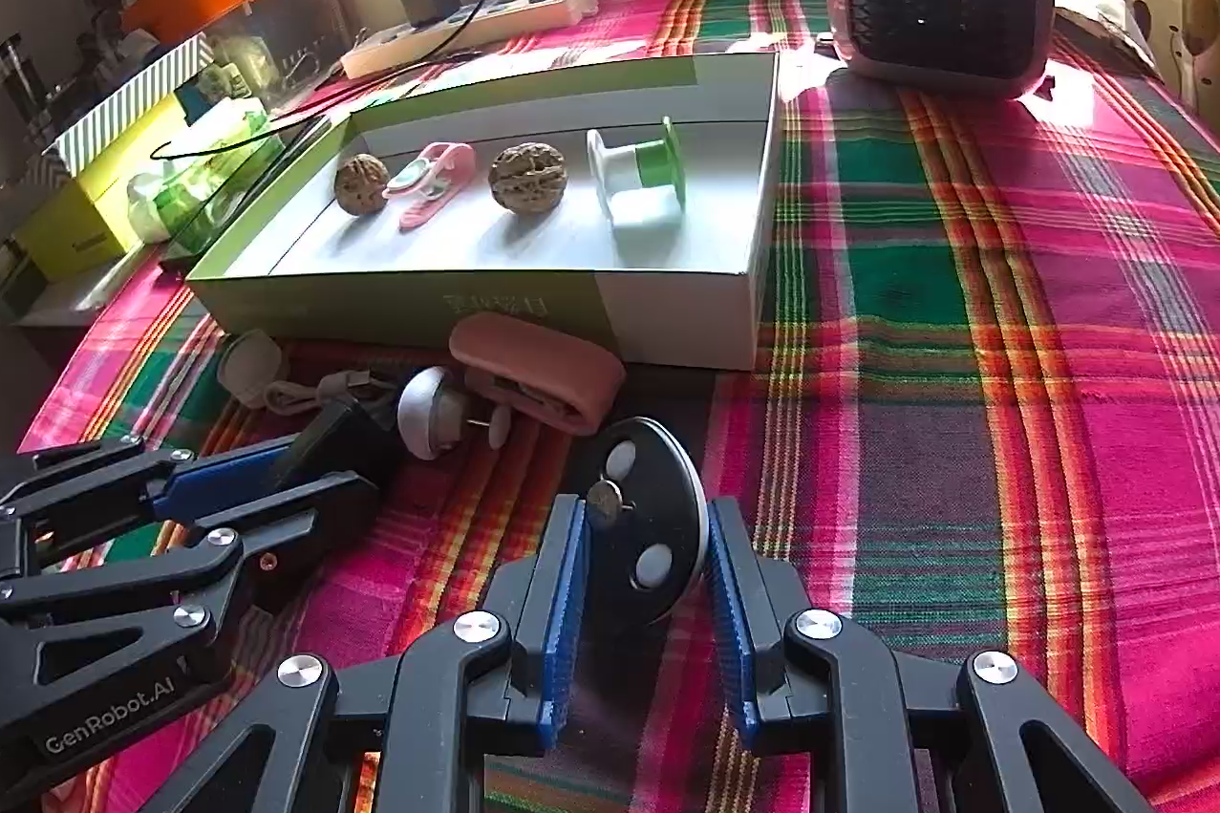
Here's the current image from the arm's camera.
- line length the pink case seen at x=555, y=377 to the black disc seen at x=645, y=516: 4.5 centimetres
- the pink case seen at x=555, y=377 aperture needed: 2.4 centimetres
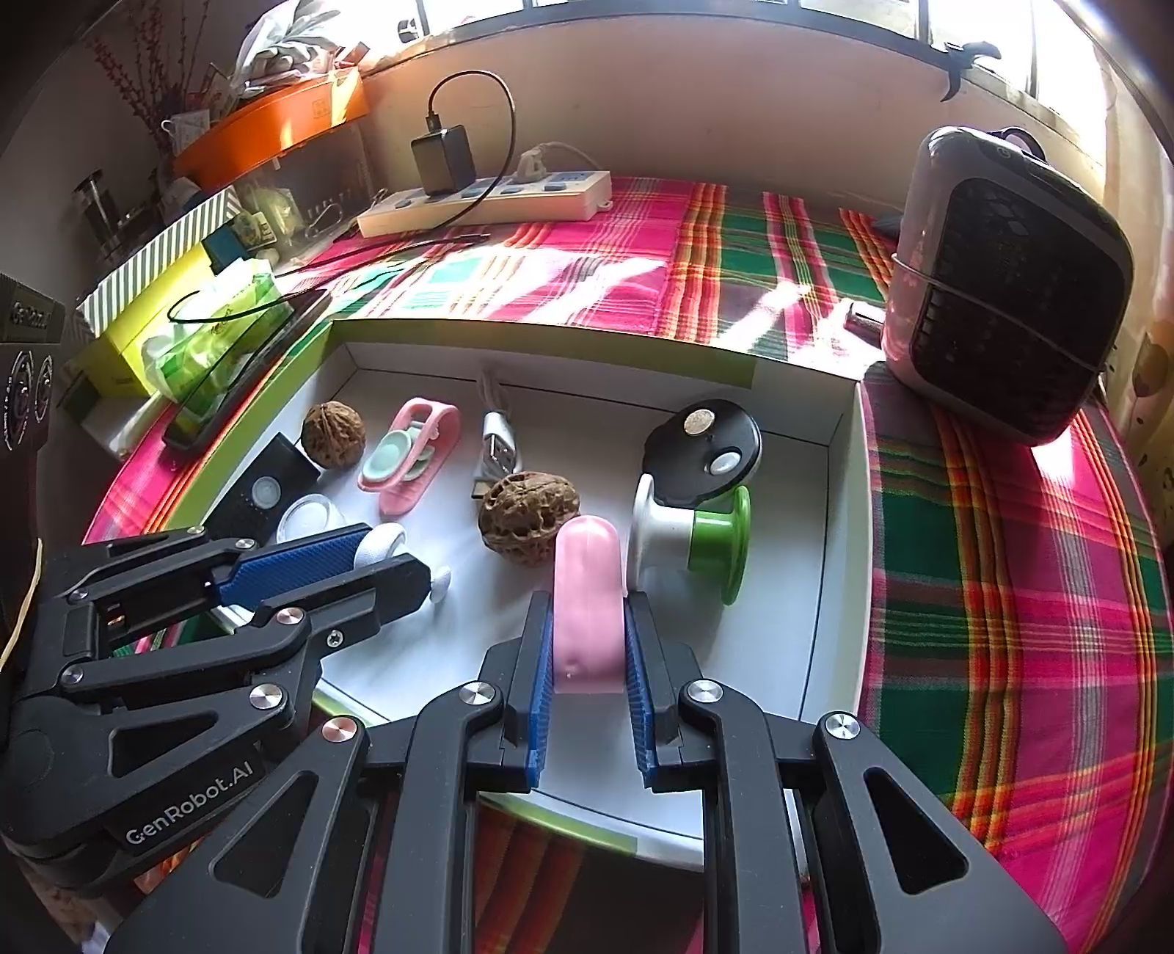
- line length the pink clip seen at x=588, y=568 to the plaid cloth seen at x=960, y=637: 13.1 centimetres
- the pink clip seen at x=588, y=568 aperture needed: 1.7 centimetres
